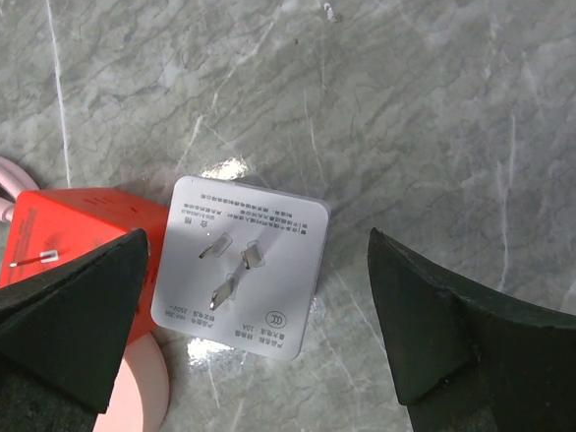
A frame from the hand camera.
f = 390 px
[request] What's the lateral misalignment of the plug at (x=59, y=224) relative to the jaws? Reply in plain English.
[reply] The lateral offset of the plug at (x=59, y=224) from the gripper fingertips is 8.0 cm to the left.
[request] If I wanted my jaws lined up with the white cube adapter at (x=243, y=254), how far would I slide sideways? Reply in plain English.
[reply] The side offset from the fingertips to the white cube adapter at (x=243, y=254) works out to 0.4 cm to the left.
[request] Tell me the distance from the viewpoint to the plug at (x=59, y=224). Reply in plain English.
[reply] From where the picture was taken, the plug at (x=59, y=224) is about 15.7 cm away.
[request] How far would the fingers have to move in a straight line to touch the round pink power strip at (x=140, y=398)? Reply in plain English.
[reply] The straight-line distance between the gripper tips and the round pink power strip at (x=140, y=398) is 10.8 cm.
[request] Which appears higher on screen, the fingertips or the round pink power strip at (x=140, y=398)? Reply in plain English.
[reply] The fingertips are higher in the photo.
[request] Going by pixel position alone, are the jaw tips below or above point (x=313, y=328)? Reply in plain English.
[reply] The jaw tips appear above point (x=313, y=328) in the photo.
